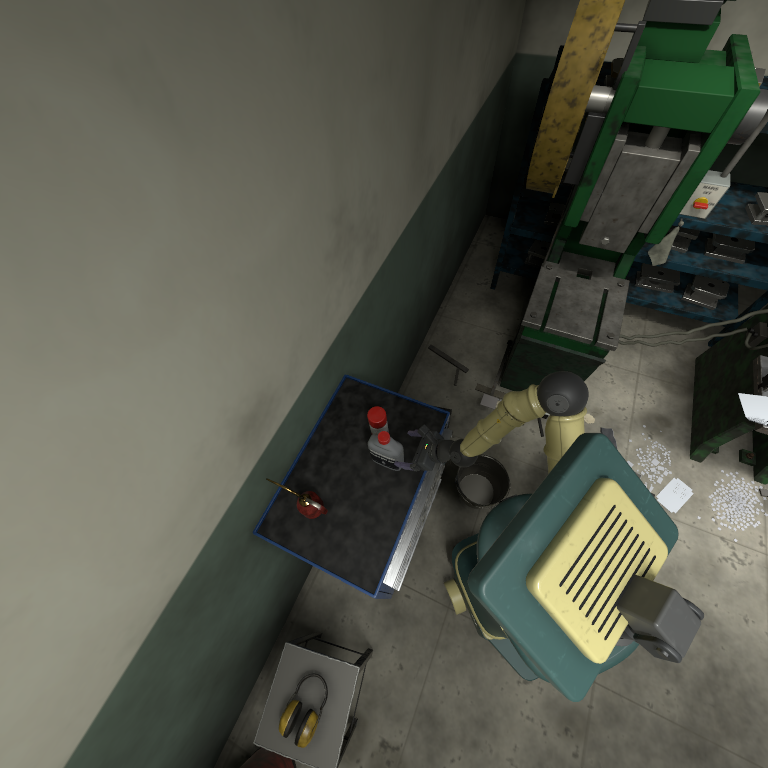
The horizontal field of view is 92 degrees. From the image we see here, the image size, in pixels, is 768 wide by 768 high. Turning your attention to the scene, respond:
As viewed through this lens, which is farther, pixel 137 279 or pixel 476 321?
pixel 476 321

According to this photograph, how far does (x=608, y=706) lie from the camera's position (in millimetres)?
1680

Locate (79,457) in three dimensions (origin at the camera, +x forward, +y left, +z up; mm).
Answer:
(596, 494, -119)

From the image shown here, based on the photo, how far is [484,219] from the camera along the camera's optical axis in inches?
135.77

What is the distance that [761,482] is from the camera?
211.4 cm

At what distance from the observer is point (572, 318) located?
1814 mm

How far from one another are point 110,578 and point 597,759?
2.109 meters

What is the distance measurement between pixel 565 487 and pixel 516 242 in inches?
113.38

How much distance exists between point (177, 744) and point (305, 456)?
3.451 feet

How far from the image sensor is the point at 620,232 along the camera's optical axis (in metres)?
1.633

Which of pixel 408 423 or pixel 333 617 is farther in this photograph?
pixel 333 617

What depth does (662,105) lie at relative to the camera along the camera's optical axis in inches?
49.21

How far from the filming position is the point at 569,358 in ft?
6.300

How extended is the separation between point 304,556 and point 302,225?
3.285ft

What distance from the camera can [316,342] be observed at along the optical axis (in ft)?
3.987

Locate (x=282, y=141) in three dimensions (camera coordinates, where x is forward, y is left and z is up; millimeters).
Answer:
(776, 214, 512)

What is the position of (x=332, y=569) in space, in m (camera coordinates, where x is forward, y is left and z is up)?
(1.173, 0.164, -0.592)

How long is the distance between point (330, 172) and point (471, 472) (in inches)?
70.67

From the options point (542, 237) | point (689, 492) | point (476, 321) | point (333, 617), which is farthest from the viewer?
point (476, 321)

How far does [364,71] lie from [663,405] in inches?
100.27

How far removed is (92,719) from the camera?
82.9cm

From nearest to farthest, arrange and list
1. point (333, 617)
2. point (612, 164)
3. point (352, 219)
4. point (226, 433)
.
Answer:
point (226, 433)
point (352, 219)
point (612, 164)
point (333, 617)
